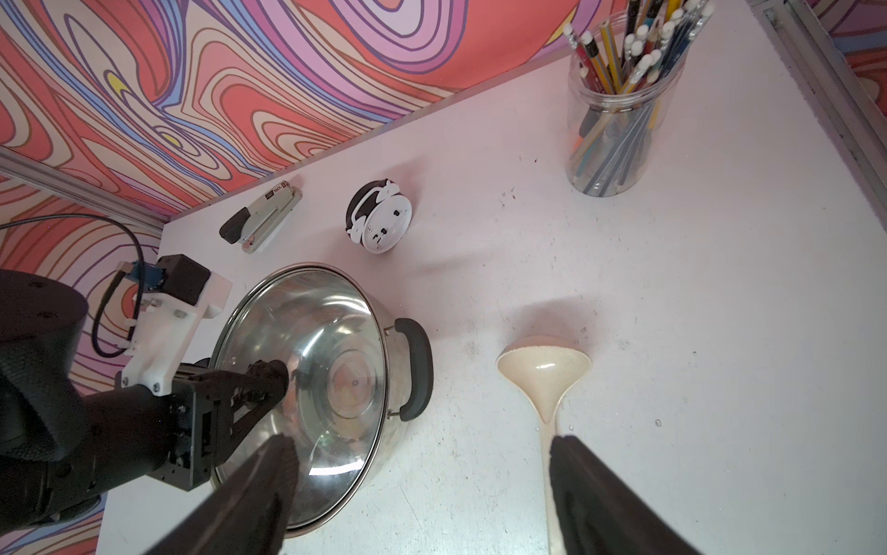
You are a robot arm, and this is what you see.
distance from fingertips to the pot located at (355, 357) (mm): 378
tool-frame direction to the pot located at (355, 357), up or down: down
